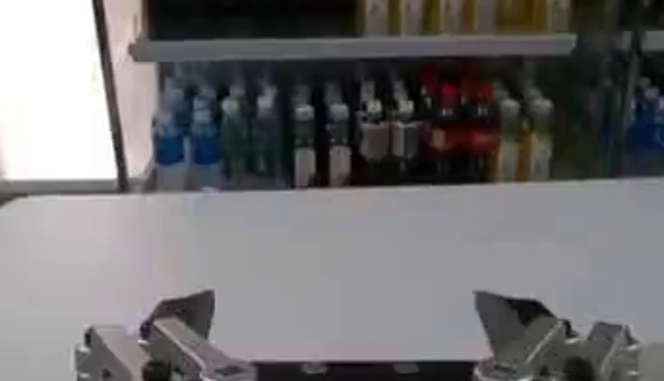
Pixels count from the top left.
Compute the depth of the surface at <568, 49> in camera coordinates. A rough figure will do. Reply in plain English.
Its depth is about 4 feet.
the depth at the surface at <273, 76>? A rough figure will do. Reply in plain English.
5 feet or so.
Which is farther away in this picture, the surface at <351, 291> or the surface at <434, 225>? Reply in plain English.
The surface at <434, 225> is further.
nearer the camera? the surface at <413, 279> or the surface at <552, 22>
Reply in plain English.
The surface at <413, 279>, it seems.
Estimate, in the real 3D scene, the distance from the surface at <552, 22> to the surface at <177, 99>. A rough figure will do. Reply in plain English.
It's about 3 feet.
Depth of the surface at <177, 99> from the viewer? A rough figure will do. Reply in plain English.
It's 5 feet away.
